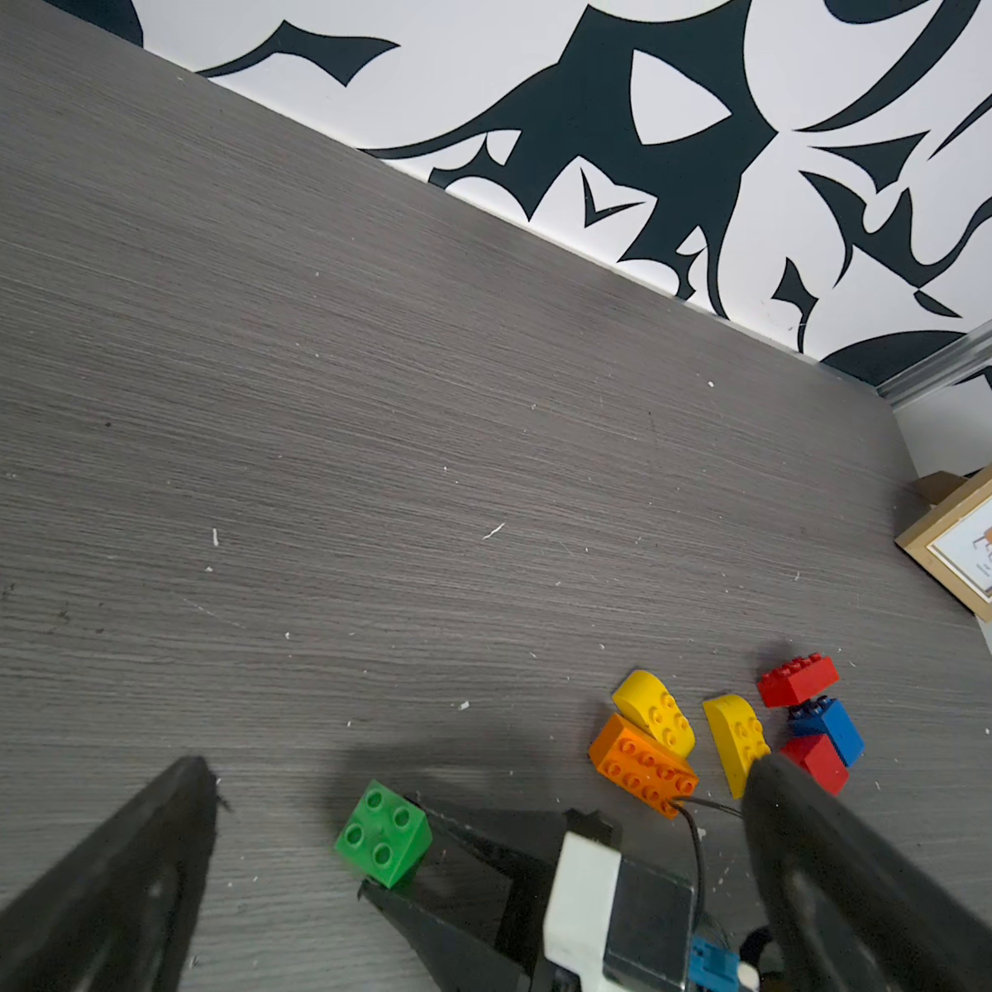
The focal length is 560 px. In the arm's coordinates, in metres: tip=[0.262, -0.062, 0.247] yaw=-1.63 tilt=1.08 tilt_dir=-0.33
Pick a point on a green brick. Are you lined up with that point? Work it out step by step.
Green brick: at (386, 835)
Where the gripper would land if it went straight down: (262, 822)
Error right in the image ≈ 0.049 m
Error up in the image ≈ -0.006 m
Image right, in the arm's axes = (cos(yaw), sin(yaw)) = (cos(-1.63), sin(-1.63)) = (-0.059, -0.998)
Image up, in the arm's axes = (-sin(yaw), cos(yaw)) = (0.998, -0.059)
Move = error right × image right + error up × image up = 0.049 × (-0.059, -0.998) + (-0.006) × (0.998, -0.059) = (-0.009, -0.049) m
New position = tip + move = (0.262, -0.062) + (-0.009, -0.049) = (0.253, -0.111) m
Distance to move = √((-0.009)² + (-0.049)²) = 0.050 m
Lined up (within 0.02 m)? 0.050 ≥ 0.02, so no
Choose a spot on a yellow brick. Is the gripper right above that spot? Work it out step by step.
Yellow brick: at (646, 704)
Where the gripper would land if it went straight down: (262, 822)
Error right in the image ≈ 0.239 m
Error up in the image ≈ 0.066 m
Image right, in the arm's axes = (cos(yaw), sin(yaw)) = (cos(-1.63), sin(-1.63)) = (-0.059, -0.998)
Image up, in the arm's axes = (-sin(yaw), cos(yaw)) = (0.998, -0.059)
Move = error right × image right + error up × image up = 0.239 × (-0.059, -0.998) + 0.066 × (0.998, -0.059) = (0.052, -0.242) m
New position = tip + move = (0.262, -0.062) + (0.052, -0.242) = (0.314, -0.304) m
Distance to move = √(0.052² + (-0.242)²) = 0.248 m
Lined up (within 0.02 m)? 0.248 ≥ 0.02, so no
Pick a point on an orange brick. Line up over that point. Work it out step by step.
Orange brick: at (634, 762)
Where the gripper would land if it went straight down: (262, 822)
Error right in the image ≈ 0.217 m
Error up in the image ≈ 0.031 m
Image right, in the arm's axes = (cos(yaw), sin(yaw)) = (cos(-1.63), sin(-1.63)) = (-0.059, -0.998)
Image up, in the arm's axes = (-sin(yaw), cos(yaw)) = (0.998, -0.059)
Move = error right × image right + error up × image up = 0.217 × (-0.059, -0.998) + 0.031 × (0.998, -0.059) = (0.018, -0.218) m
New position = tip + move = (0.262, -0.062) + (0.018, -0.218) = (0.280, -0.280) m
Distance to move = √(0.018² + (-0.218)²) = 0.219 m
Lined up already (within 0.02 m)? 0.219 ≥ 0.02, so no
